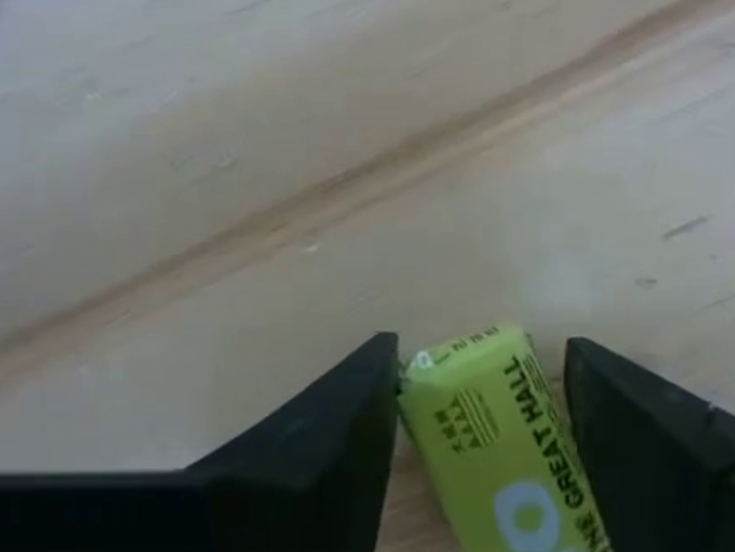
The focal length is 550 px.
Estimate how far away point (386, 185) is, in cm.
12.3
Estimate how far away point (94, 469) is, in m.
0.118
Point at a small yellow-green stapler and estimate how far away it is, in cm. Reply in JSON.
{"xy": [489, 420], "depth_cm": 9.6}
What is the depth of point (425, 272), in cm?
12.2
